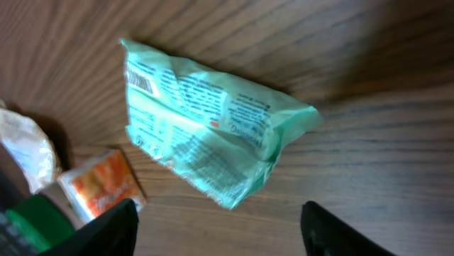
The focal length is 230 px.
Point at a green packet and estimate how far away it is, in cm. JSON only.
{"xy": [215, 124], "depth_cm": 12.6}
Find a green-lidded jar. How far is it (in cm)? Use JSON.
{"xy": [43, 224], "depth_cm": 20.3}
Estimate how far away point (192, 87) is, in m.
0.124
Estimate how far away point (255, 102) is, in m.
0.111
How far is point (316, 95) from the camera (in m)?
0.117
